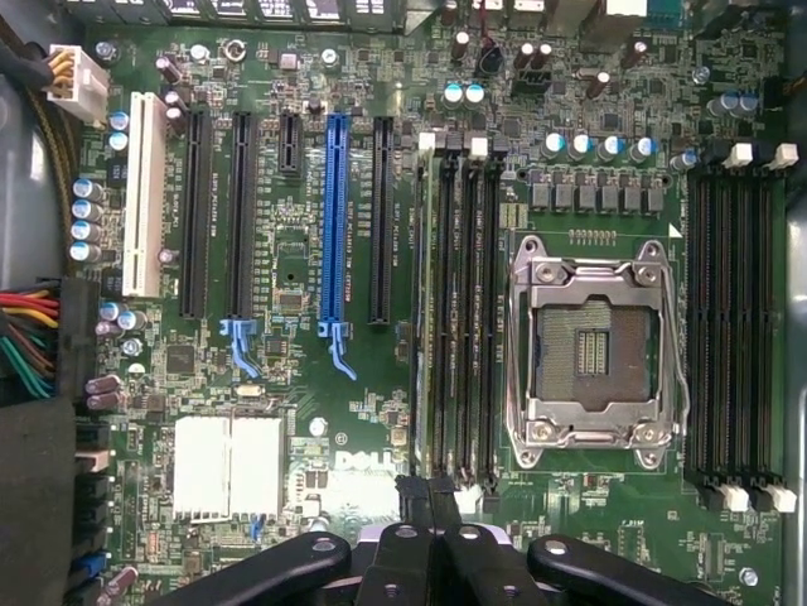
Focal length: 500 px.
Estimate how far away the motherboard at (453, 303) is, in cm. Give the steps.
True size: about 30.4 cm
Opposite edges: (102, 303), (782, 303)
Apparent size = 782 - 102 = 680 px
Distance from the camera = focal length * true size / apparent size = 500 * 30.4 / 680 = 22.4 cm
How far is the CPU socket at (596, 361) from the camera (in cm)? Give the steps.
True size: about 8.3 cm
Opposite edges: (596, 447), (598, 258)
Apparent size = sqrt((598 - 596)^2 + (447 - 258)^2) = 189 px
Distance from the camera = focal length * true size / apparent size = 500 * 8.3 / 189 = 22.0 cm
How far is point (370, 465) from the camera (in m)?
0.220
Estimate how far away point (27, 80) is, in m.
0.175
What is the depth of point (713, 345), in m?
0.222
